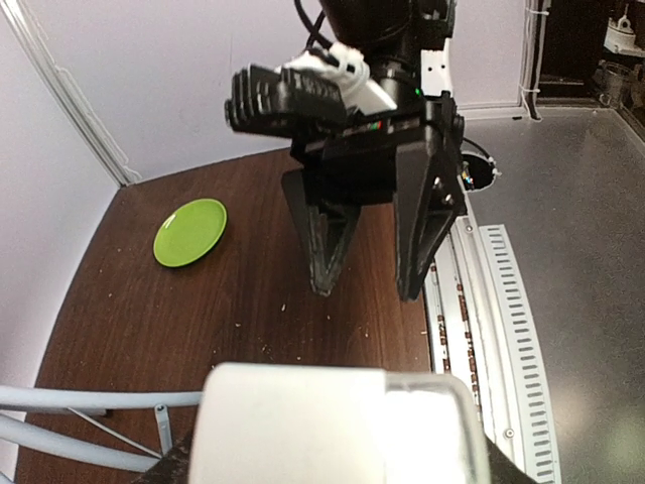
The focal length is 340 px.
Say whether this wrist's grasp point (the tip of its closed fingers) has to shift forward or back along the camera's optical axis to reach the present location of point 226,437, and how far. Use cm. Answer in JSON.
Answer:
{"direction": "back", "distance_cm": 2.8}

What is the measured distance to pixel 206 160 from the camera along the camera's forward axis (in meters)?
0.782

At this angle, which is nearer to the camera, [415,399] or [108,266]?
[415,399]

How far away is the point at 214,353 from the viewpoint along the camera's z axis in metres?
0.426

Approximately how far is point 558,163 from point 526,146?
0.228 ft

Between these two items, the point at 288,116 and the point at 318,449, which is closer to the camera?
the point at 318,449

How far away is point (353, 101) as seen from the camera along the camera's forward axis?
17.2 centimetres

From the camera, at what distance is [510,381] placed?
1.053ft

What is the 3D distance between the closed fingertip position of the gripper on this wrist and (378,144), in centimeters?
13.8

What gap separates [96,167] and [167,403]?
746mm

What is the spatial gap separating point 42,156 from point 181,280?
480mm

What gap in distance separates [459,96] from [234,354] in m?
0.634

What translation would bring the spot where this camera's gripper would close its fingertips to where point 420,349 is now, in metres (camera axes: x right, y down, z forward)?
(0.103, 0.060, 0.280)

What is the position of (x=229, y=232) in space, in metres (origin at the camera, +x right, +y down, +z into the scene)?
(-0.172, -0.033, 0.558)

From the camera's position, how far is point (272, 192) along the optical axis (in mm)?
597

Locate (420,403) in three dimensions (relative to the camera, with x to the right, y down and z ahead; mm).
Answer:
(22, 37, 76)

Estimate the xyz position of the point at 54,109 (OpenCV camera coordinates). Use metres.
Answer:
(-0.656, -0.339, 0.572)

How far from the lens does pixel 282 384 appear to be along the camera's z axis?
0.074 meters

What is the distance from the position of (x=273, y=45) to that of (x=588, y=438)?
2.522 ft

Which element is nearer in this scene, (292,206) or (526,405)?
(292,206)

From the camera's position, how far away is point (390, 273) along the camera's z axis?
44.3 cm

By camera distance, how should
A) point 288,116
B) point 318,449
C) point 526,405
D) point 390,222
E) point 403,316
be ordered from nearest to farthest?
1. point 318,449
2. point 288,116
3. point 526,405
4. point 403,316
5. point 390,222

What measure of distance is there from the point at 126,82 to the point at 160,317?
52.9 cm

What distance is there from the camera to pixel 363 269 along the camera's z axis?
45.6cm

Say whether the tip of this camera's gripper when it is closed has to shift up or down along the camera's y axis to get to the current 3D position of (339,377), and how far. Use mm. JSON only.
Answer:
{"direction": "up", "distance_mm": 23}

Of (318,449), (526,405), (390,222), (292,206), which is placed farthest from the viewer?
(390,222)

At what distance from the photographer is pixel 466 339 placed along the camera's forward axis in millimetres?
368
